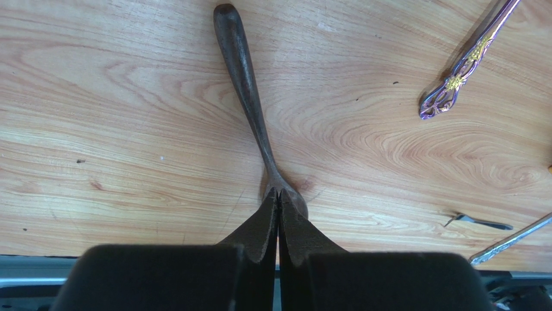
Check whether the camera can see a dark brown wooden spoon. (Y/N)

Y

Estimate the distance between the camera and pixel (254, 292). Give it in centimeters. Number only.

5.1

